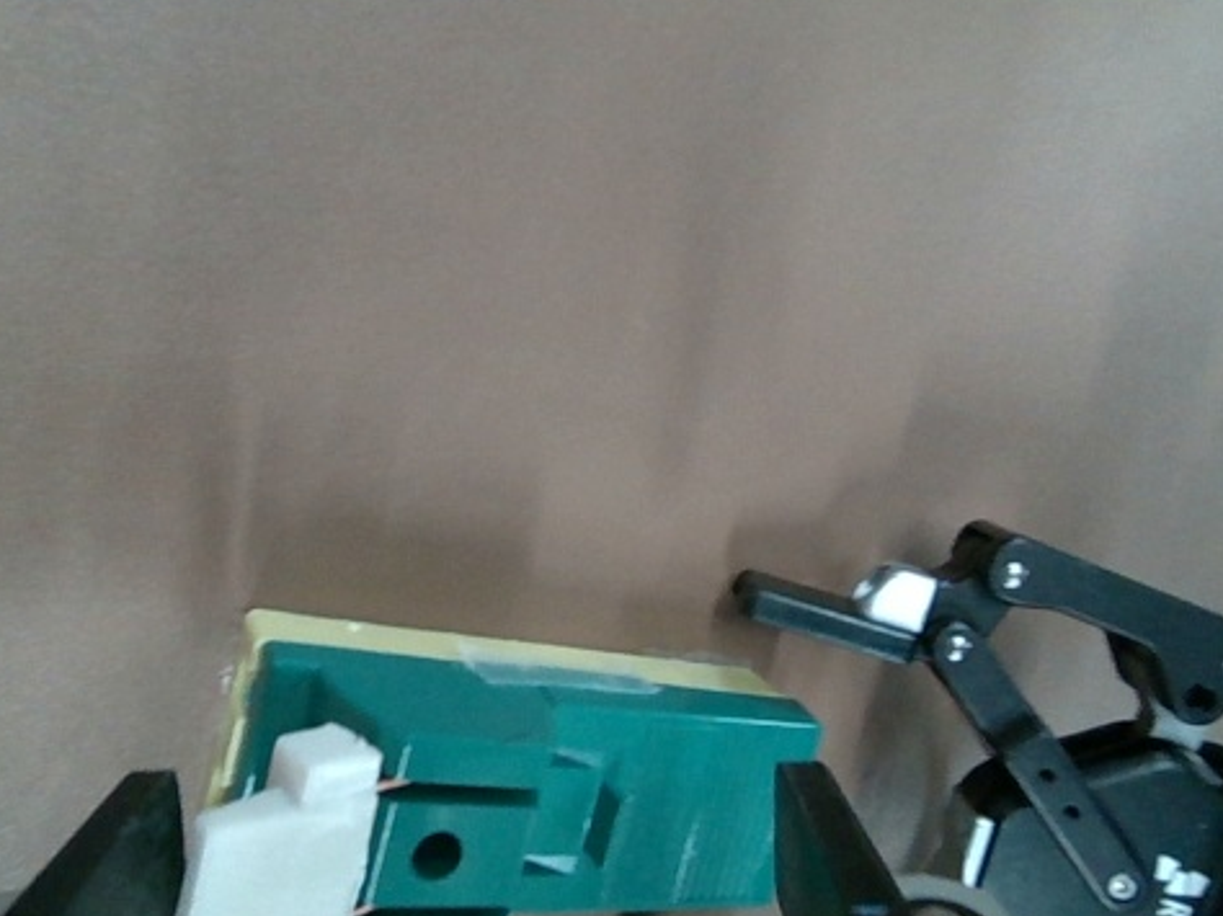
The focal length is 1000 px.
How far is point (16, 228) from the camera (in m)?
0.164
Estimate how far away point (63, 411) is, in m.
0.172
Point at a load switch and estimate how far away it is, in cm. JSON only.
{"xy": [543, 832], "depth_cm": 18.3}
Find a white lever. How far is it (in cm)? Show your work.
Pixel: (272, 865)
Opposite edges: (196, 835), (365, 872)
Size in pixels = sqrt((365 - 196)^2 + (872 - 835)^2) = 173 px
Physical size: about 2.6 cm
Depth = focal length * physical size / size in pixels = 1000 * 2.6 / 173 = 15.0 cm
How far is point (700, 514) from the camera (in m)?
0.226
